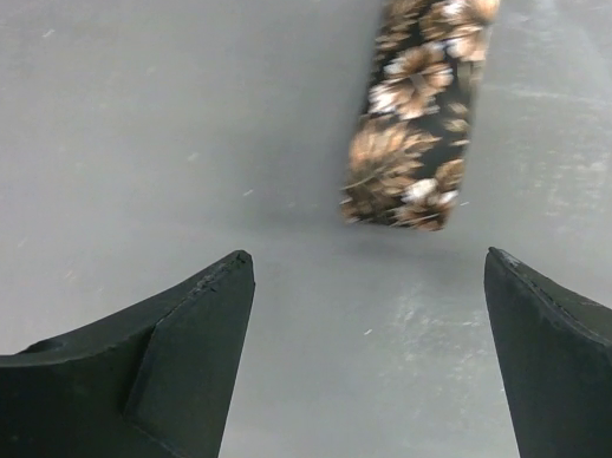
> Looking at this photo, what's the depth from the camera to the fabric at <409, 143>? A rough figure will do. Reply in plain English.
From the look of it, the fabric at <409, 143> is 134 mm from the camera.
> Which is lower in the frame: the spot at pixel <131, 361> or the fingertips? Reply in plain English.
In the frame, the spot at pixel <131, 361> appears lower than the fingertips.
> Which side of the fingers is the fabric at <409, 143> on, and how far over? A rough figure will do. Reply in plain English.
Measured sideways from the fingers, the position of the fabric at <409, 143> is 12 mm right.
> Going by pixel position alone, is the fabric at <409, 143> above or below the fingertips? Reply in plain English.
In the picture, the fabric at <409, 143> is above the fingertips.
